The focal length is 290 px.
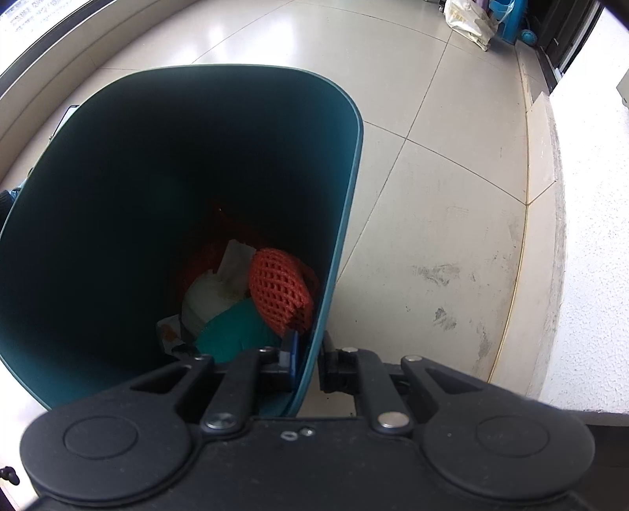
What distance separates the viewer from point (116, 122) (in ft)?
0.546

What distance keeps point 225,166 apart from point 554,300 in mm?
429

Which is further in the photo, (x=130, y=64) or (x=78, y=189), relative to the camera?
(x=130, y=64)

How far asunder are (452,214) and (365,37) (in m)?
0.614

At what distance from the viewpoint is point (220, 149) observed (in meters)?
0.215

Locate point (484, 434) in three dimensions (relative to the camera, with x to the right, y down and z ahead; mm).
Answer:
(37, 36, 47)

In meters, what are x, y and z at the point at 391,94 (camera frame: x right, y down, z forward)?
(0.174, -0.380, 0.541)

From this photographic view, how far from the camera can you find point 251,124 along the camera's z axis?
0.184 meters

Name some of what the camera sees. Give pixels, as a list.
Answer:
- teal bin (346,189)

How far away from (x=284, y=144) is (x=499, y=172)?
0.506 metres

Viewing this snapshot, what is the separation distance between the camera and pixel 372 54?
1.971ft

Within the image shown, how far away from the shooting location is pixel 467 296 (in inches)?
15.49

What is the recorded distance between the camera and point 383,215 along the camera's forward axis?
436mm

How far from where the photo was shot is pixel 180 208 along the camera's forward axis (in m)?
0.262

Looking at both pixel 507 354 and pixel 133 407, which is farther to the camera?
pixel 507 354

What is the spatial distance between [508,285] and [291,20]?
3.075ft

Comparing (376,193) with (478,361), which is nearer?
(478,361)

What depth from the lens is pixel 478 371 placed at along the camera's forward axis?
0.357 metres
